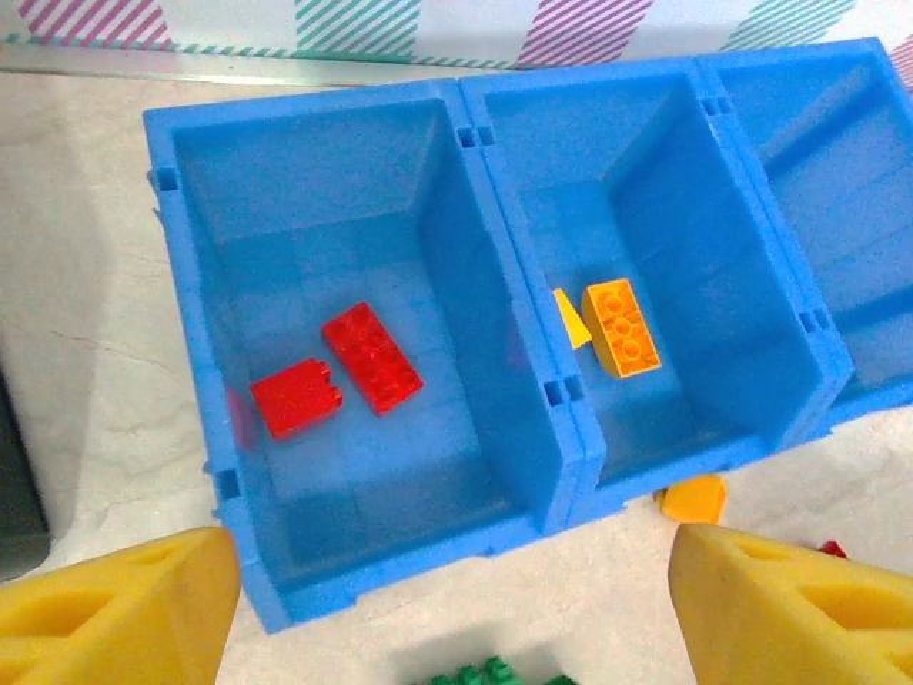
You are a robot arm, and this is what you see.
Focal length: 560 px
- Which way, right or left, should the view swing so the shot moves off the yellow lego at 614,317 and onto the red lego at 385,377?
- left
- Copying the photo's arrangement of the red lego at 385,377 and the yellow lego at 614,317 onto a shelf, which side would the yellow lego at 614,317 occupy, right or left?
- right
